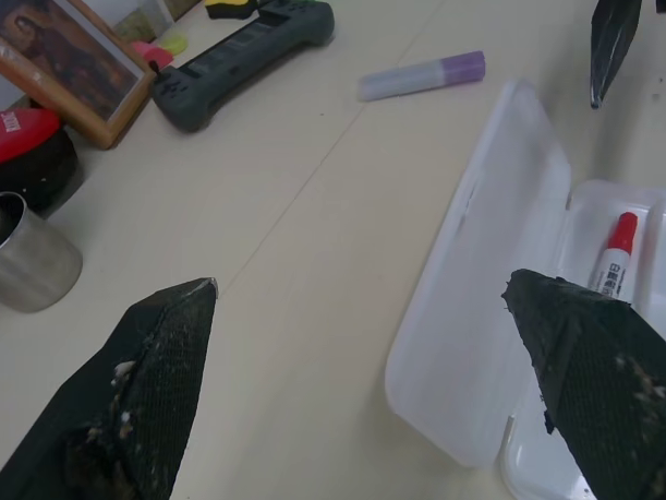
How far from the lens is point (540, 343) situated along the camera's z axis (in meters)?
0.09

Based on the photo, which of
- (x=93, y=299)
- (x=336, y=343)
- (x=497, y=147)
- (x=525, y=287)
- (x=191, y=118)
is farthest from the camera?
(x=191, y=118)

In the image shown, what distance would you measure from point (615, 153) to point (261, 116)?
0.30 m

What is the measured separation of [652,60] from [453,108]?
154 mm

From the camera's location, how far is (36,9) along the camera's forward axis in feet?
1.38

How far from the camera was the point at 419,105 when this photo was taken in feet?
1.24

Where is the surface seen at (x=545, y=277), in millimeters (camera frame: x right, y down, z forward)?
(46, 6, 93)

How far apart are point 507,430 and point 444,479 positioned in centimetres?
4.0

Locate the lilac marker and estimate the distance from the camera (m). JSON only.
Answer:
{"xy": [422, 78], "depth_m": 0.382}

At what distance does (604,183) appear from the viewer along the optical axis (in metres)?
0.28

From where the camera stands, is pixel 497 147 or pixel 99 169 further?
pixel 99 169

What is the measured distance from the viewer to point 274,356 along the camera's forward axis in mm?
274

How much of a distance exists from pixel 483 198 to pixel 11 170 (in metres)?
0.38

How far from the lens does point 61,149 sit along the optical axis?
40.4 centimetres

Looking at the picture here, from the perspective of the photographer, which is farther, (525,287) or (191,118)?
(191,118)

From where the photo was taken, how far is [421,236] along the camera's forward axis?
0.984 ft

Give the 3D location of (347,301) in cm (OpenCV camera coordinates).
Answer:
(0.9, 3.4, 28.4)

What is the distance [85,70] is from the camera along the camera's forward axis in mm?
448
